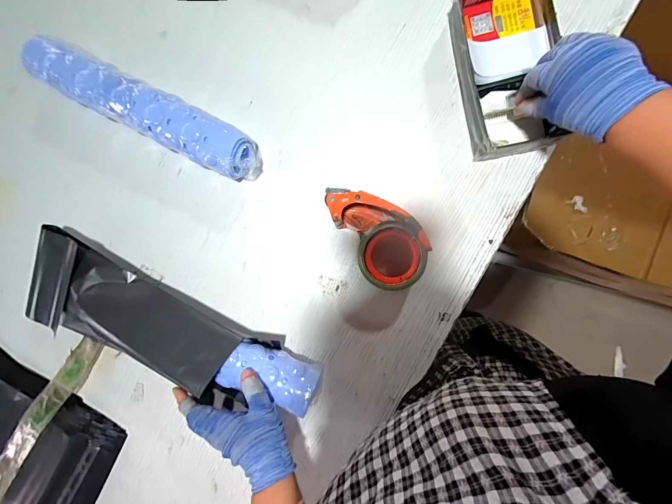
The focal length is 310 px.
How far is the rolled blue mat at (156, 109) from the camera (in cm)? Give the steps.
Endpoints: (22, 45), (261, 169)
True span ≈ 40.5 cm
Span in pixels = sqrt((261 - 22)^2 + (169 - 45)^2) = 269 px
Depth = focal length * true span / span in pixels = 310 * 40.5 / 269 = 46.7 cm
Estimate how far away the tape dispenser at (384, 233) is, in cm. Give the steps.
Endpoints: (342, 188), (400, 290)
True span ≈ 16.1 cm
Span in pixels = sqrt((400 - 342)^2 + (290 - 188)^2) = 117 px
Depth = focal length * true span / span in pixels = 310 * 16.1 / 117 = 42.7 cm
